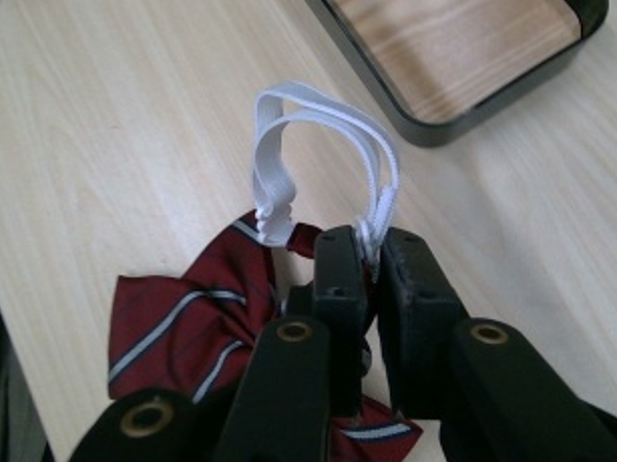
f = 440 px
Q: Give me the depth of the spot at pixel [171, 29]. Use cm. Reply in plain English.
A: I'd say 24.8 cm.
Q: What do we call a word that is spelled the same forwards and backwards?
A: It is called a palindrome.
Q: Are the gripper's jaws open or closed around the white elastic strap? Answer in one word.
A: Closed
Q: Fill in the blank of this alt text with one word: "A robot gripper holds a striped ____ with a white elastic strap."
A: Bow
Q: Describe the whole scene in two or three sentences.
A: A black gripper is holding a dark red bow with pale stripes and a looped white elastic strap over a light wood-grain surface. At the top right is part of a dark-rimmed tray with a wood-look base. A dark area shows past the edge of the surface at the lower left.
